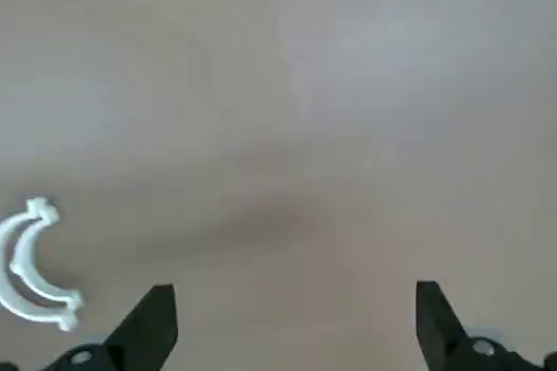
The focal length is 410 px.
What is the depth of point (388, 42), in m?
0.565
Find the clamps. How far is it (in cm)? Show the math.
Position in the image: (21, 268)
Endpoints: (13, 215), (42, 322)
Apparent span = √((42 - 13)² + (322 - 215)²) = 111 px
Real span ≈ 16.3 cm
Distance from the camera = focal length · real span / apparent span = 410 · 16.3 / 111 = 60.2 cm
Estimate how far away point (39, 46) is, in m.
0.571
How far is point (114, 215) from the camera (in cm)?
59.3
